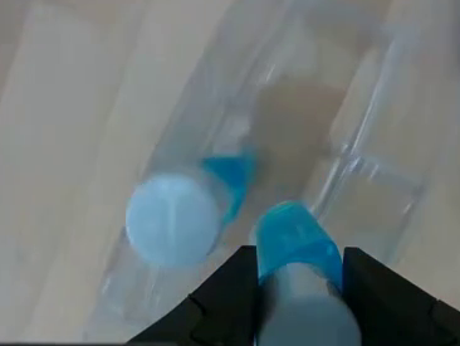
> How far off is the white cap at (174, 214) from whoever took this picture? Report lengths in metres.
~0.096 metres
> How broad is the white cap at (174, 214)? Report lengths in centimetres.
~2.4 centimetres
